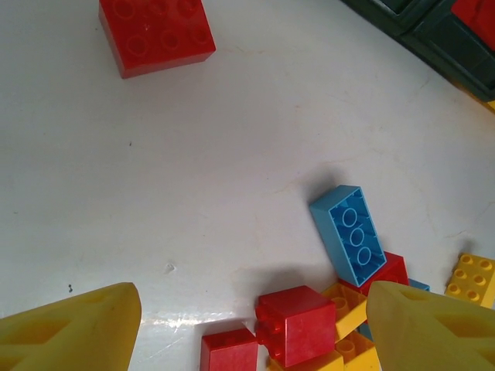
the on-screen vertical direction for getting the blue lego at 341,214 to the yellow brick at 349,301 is down
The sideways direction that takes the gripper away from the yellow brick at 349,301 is left.
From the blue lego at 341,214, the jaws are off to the left as seen in the photo.
